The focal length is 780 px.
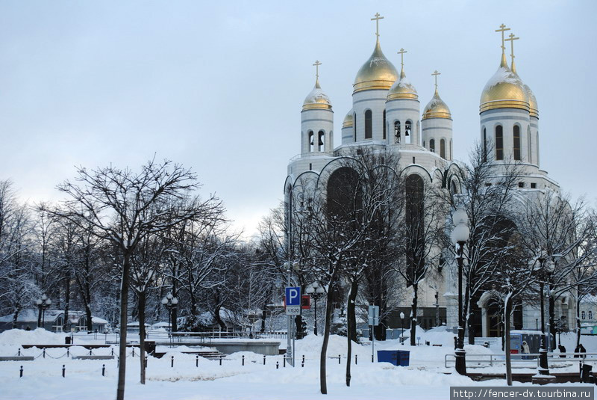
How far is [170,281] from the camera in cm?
5338

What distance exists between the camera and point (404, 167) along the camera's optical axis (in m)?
60.1

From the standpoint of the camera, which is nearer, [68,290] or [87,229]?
[87,229]

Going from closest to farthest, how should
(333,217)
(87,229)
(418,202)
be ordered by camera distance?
(87,229), (333,217), (418,202)

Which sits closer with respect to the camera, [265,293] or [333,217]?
[333,217]

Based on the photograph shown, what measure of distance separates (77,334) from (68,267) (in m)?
10.7

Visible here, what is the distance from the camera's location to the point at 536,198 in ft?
178

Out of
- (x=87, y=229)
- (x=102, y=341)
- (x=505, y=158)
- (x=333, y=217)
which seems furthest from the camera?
(x=505, y=158)

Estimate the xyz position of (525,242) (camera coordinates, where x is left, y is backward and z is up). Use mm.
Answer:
(-11181, -38281, -2093)

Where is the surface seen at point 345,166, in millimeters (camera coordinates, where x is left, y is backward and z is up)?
(-3413, -56938, 2458)

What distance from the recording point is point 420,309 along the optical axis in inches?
2355

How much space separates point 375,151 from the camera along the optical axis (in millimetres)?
62656

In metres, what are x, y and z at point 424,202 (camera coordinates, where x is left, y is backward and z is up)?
(-7.88, -48.50, -0.14)

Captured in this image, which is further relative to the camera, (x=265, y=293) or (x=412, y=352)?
(x=265, y=293)

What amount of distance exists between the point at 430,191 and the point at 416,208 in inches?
131

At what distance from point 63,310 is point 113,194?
50.4 meters

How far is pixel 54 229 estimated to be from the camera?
52.1m

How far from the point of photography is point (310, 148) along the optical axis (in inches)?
2625

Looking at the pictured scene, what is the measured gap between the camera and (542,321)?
2505 centimetres

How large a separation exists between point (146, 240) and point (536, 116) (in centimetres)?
4683

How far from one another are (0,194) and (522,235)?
30036 millimetres

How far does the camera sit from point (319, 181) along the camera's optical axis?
199 feet

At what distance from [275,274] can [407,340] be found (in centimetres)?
979
